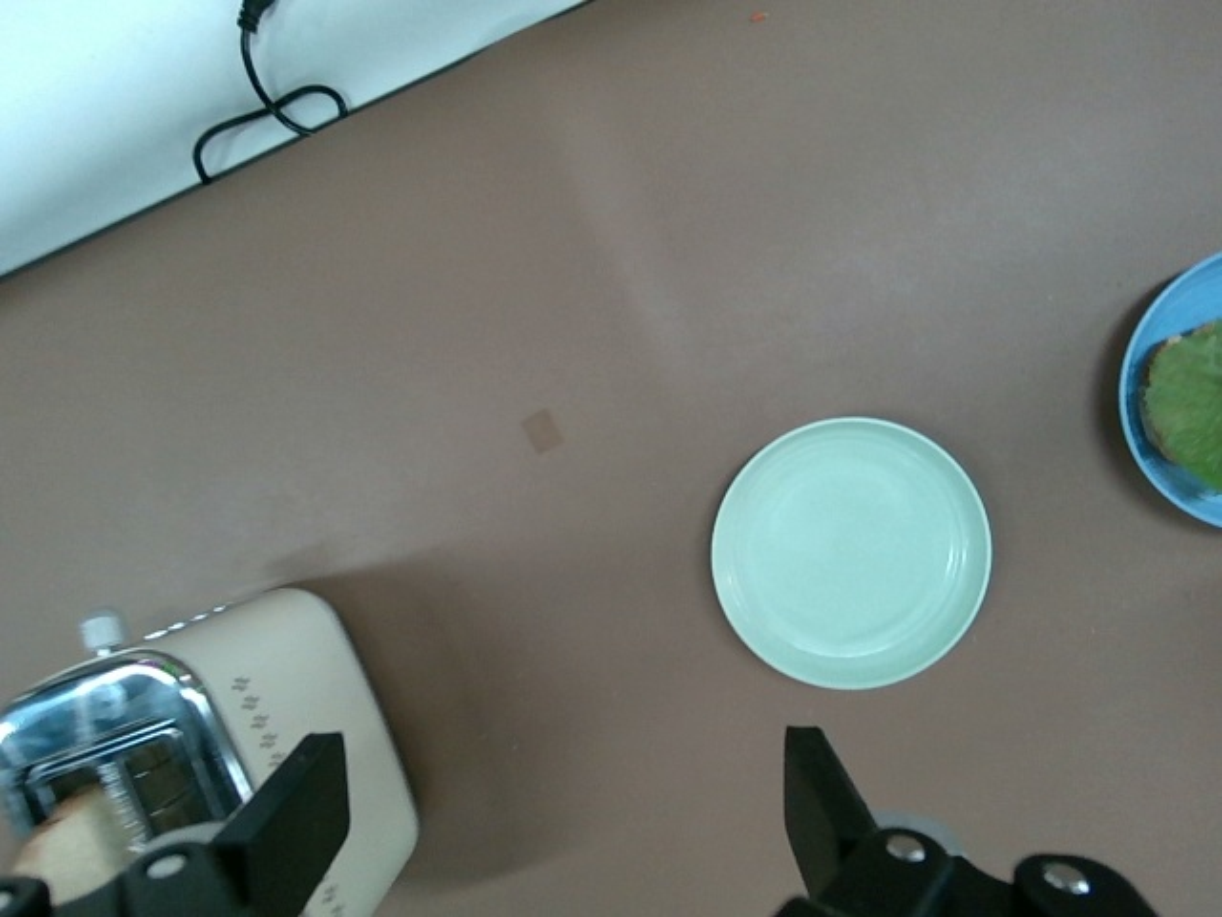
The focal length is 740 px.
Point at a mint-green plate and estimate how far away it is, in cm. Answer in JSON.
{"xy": [850, 533], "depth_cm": 55.1}
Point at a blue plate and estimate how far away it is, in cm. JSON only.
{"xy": [1190, 304], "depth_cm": 51.7}
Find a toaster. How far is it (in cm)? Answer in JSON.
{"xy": [176, 721], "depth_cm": 42.7}
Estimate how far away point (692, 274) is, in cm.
55.7
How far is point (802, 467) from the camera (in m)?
0.549
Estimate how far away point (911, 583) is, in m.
0.548
